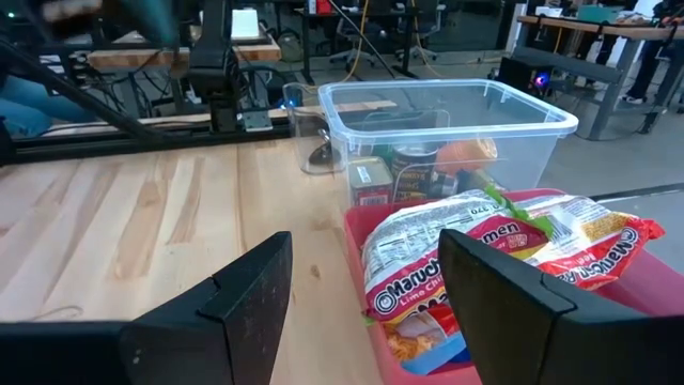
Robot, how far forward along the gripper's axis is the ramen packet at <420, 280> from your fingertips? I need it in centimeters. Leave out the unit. 9.8
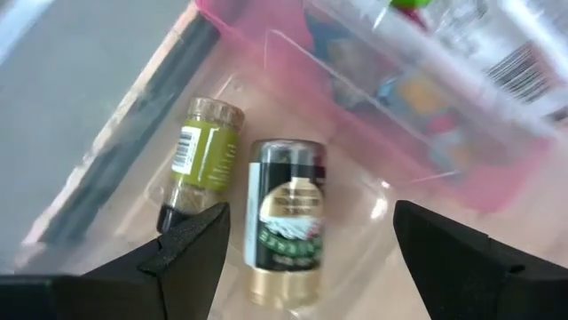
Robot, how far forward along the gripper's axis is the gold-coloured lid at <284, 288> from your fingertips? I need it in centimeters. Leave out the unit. 5.2
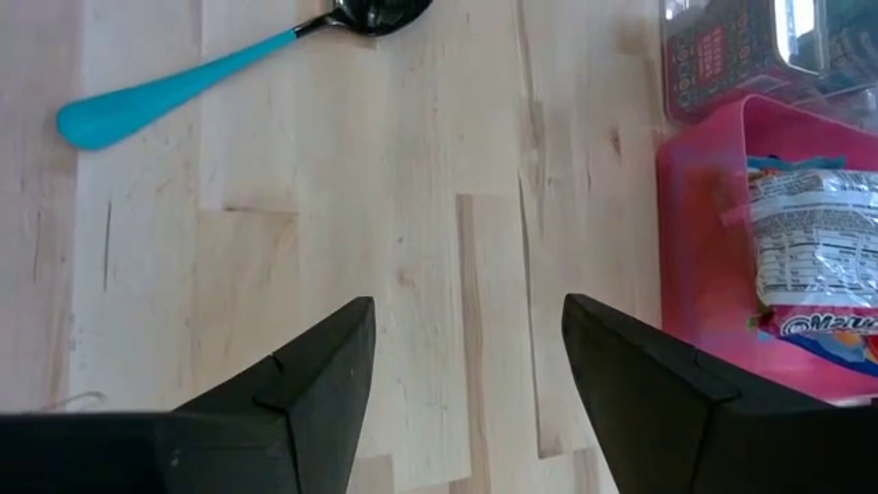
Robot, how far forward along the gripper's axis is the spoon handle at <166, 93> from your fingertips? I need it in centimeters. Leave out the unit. 11.9
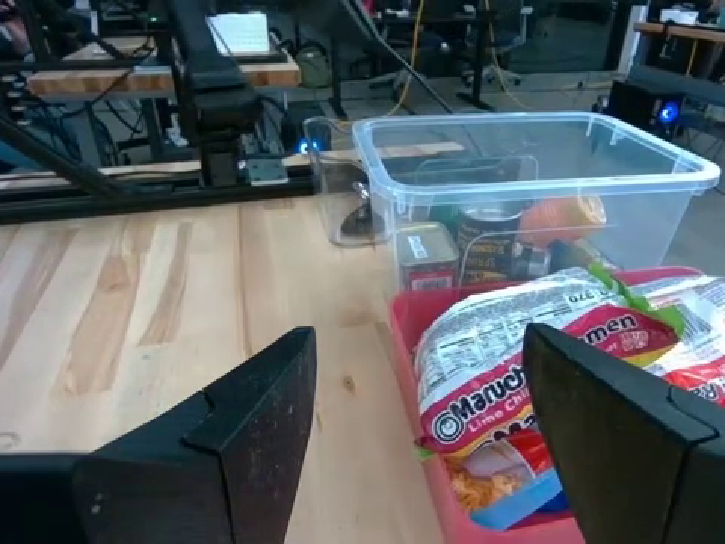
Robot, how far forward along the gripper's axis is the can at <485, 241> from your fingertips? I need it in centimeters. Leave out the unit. 25.0
